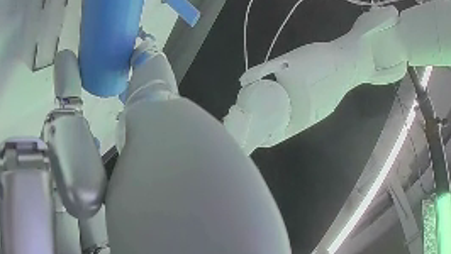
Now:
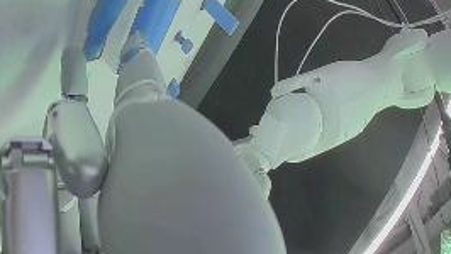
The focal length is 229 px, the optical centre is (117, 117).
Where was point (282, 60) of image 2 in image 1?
[250, 47]
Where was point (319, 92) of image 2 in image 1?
[288, 77]
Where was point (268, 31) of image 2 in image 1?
[236, 19]
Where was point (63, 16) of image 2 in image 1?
[17, 20]
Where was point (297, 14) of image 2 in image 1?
out of view
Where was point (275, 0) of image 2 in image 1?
out of view
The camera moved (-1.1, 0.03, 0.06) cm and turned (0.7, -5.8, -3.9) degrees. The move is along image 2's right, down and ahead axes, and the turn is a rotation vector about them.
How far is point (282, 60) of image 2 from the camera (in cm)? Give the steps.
Match in image 1: (250, 47)
Lens distortion: too large to triangulate
Depth by eye ≈ 61.0 cm
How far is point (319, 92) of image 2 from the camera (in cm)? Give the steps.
Match in image 1: (288, 77)
Lens distortion: too large to triangulate
Depth by eye ≈ 28.0 cm
